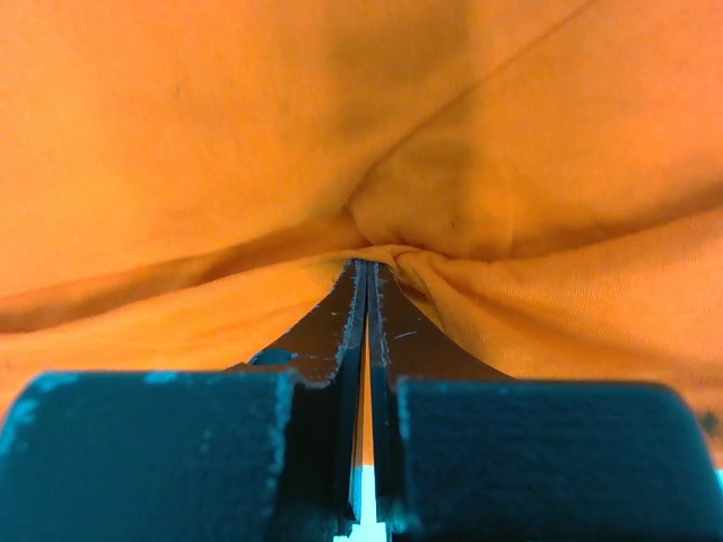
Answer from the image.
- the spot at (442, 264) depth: 16 cm.
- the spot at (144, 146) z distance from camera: 16 cm.
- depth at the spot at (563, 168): 14 cm.
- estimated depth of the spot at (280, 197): 17 cm.
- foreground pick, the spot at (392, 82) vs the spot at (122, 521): The spot at (122, 521).
